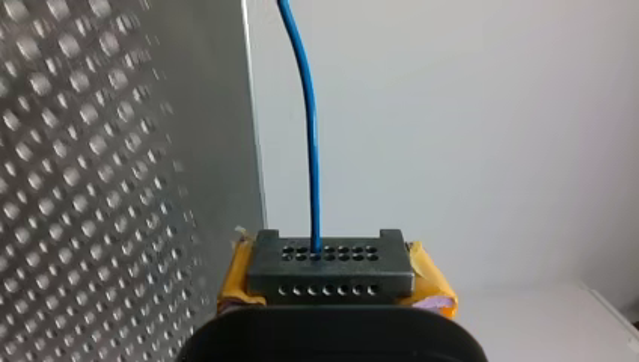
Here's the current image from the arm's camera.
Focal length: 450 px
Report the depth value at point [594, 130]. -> 120.0cm.
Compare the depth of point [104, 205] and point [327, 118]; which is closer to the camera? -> Point [104, 205].
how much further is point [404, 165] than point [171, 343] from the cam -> 77.0cm.
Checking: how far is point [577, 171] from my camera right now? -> 125.9cm.
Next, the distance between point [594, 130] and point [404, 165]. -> 52.3cm.
